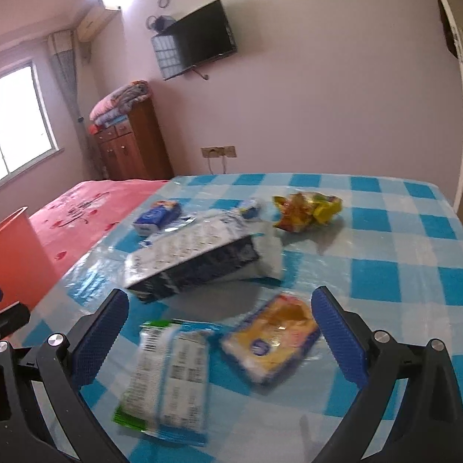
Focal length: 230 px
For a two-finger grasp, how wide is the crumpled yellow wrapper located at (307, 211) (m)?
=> Approximately 0.045 m.
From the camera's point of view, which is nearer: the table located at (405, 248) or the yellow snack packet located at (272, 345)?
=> The yellow snack packet.
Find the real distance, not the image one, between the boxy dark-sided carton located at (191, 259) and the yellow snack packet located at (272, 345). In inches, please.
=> Approximately 4.0 in.
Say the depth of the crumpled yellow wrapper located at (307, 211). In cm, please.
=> Approximately 26.8 cm.
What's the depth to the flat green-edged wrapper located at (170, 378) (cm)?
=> Approximately 13.2 cm.
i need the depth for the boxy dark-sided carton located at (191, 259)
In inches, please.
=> Approximately 7.9 in.
